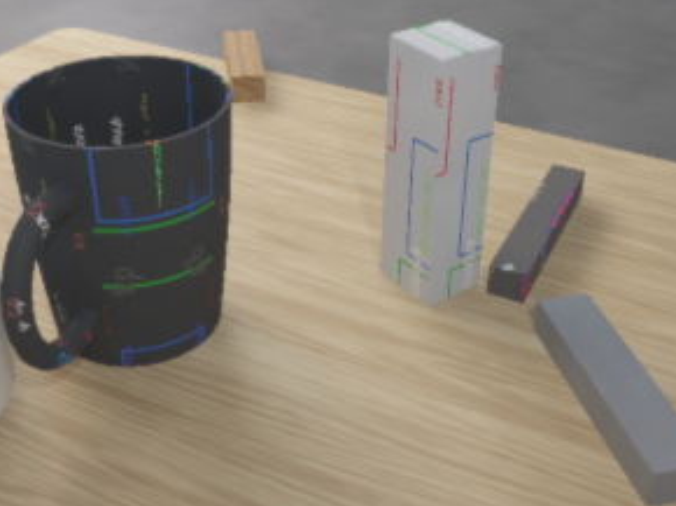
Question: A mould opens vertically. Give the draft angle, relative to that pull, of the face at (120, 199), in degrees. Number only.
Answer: 3

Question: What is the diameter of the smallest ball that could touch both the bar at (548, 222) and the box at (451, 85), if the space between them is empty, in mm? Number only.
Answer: 5

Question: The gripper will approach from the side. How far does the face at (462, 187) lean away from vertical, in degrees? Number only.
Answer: 0

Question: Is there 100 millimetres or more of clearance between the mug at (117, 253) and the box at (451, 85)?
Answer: No

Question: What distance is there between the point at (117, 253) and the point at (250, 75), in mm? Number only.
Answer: 253

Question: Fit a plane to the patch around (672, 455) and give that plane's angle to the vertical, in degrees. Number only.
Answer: 90

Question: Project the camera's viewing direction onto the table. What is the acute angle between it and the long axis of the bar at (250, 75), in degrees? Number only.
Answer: 10

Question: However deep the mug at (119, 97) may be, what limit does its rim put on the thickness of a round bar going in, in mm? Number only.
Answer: 79

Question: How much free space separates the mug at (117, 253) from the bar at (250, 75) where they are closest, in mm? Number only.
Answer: 172

